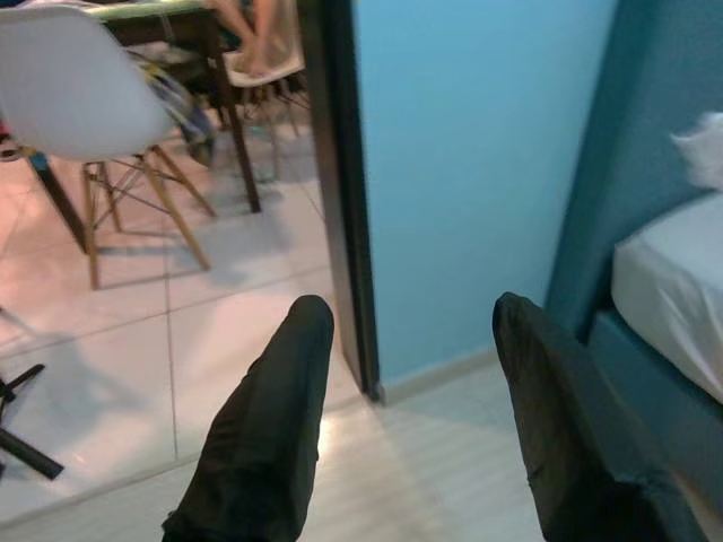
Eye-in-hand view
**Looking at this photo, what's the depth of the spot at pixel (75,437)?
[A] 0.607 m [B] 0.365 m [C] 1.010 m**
C

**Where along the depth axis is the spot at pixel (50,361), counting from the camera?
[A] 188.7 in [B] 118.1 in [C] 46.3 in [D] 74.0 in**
C

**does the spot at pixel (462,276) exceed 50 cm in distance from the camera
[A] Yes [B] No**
A

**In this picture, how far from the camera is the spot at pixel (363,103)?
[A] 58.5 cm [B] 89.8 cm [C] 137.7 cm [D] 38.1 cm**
A

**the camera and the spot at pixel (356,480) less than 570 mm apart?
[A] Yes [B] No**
B

